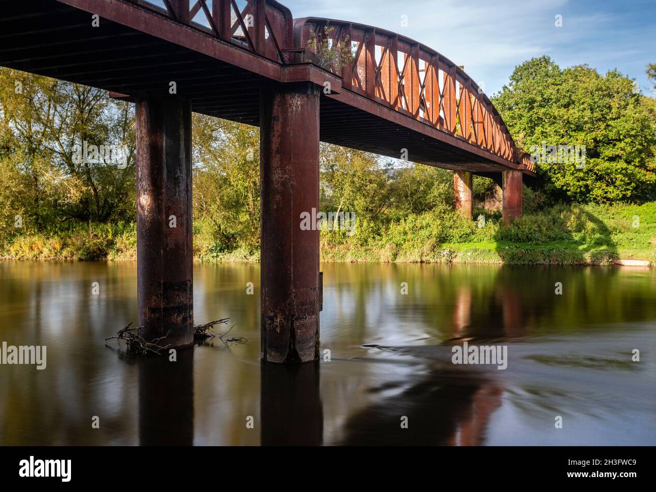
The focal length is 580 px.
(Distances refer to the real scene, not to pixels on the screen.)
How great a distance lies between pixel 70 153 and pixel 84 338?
105 ft

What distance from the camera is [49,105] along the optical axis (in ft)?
137

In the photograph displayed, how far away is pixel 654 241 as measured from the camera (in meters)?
37.8

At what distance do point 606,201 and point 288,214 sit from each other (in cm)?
3898

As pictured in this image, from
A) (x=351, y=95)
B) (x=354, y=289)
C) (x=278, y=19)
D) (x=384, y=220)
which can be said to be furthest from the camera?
(x=384, y=220)

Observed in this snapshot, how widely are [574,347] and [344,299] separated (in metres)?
10.3

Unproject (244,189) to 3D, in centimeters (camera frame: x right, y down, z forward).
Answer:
(-602, -407, 4218)

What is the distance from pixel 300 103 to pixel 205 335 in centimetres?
675

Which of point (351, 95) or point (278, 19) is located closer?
point (278, 19)

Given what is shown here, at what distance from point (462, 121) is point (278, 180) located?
1708 cm

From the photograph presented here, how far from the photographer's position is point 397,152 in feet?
80.8

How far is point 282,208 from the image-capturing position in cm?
1183

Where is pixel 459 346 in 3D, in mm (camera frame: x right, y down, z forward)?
(3237, 2482, 14416)

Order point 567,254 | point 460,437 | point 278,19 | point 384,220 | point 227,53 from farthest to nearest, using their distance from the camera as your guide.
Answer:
point 384,220 → point 567,254 → point 278,19 → point 227,53 → point 460,437

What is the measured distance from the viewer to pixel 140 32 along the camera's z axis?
8569 mm

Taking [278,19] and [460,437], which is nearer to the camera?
[460,437]

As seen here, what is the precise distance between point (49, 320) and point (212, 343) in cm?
699

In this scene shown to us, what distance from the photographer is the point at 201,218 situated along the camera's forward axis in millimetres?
42590

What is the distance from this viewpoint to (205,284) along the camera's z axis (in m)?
28.0

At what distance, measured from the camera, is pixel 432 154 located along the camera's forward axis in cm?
2741

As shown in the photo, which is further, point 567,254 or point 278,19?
point 567,254

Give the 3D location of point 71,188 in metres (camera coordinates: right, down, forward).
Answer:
(-16.00, -3.58, 36.40)

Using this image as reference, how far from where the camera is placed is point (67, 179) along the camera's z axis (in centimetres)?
3718
